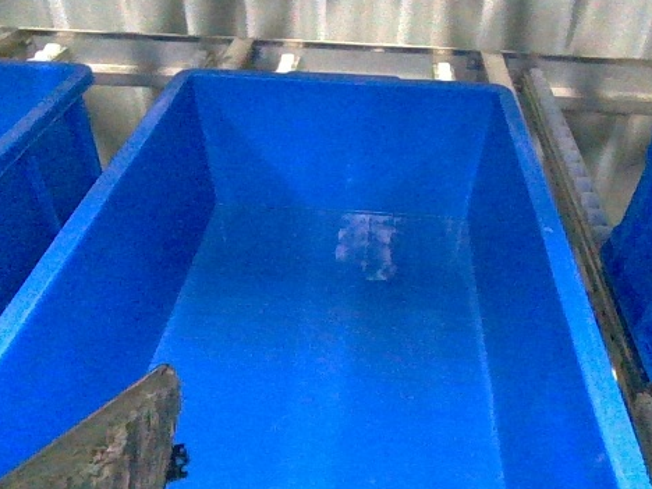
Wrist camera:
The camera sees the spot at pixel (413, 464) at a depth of 16.6 in.
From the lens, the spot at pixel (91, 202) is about 16.7 in away.
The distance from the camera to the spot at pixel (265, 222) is 26.7 in.
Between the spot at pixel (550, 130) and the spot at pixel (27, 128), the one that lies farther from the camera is the spot at pixel (550, 130).
